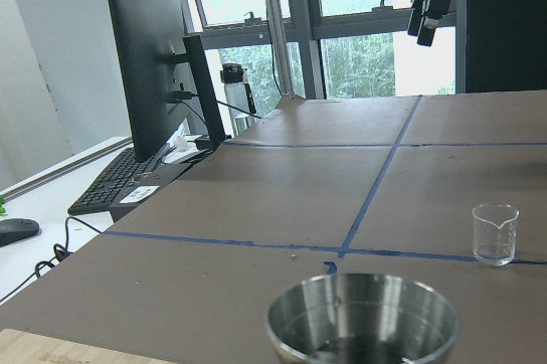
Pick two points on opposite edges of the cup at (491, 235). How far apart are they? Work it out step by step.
Physical span ≈ 4.4 cm
Edges: (474, 235), (515, 235)
Span in the image = 515 - 474 = 41 px
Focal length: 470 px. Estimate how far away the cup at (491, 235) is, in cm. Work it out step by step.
Distance = focal length · physical span / span in the image = 470 · 4.4 / 41 = 50.4 cm
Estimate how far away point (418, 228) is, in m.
0.64
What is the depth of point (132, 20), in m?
0.85
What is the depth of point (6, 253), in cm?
93.7
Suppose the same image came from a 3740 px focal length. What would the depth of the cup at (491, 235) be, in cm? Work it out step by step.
Distance = focal length · physical span / span in the image = 3740 · 4.4 / 41 = 401.4 cm
